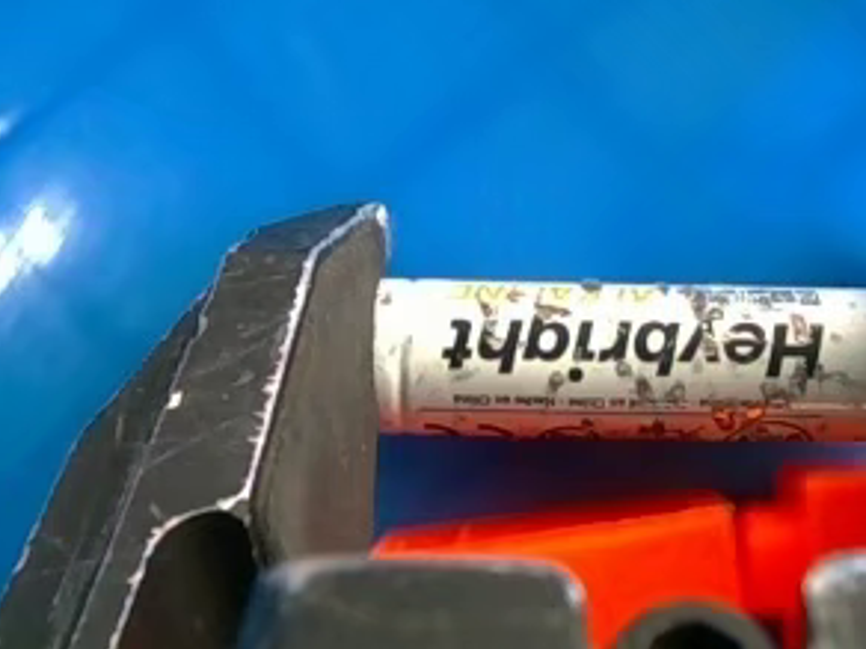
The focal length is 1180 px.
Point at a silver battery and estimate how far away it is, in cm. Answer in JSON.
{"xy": [645, 365], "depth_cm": 10.1}
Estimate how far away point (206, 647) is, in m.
0.07
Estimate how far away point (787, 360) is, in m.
0.10
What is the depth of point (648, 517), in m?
0.10
